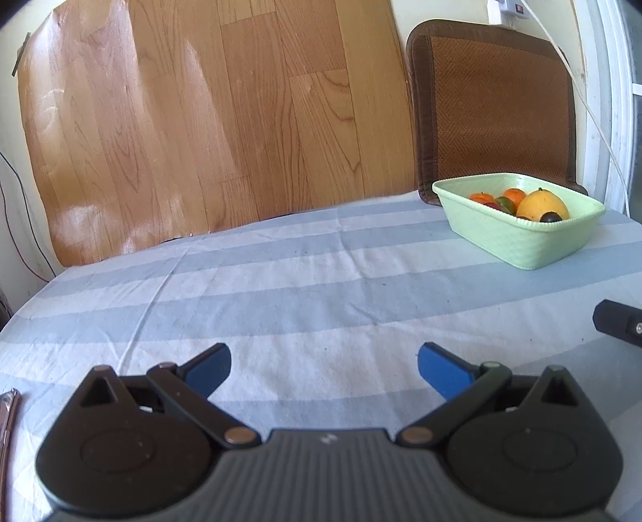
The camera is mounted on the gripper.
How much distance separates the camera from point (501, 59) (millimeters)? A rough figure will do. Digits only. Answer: 336
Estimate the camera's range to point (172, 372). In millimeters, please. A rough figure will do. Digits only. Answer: 88
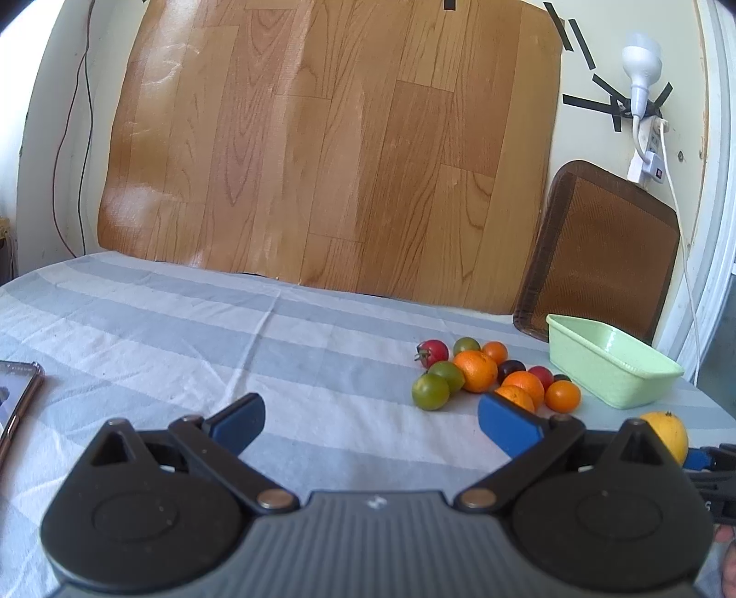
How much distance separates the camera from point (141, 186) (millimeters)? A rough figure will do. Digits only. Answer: 465
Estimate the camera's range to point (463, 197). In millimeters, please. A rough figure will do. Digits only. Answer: 497
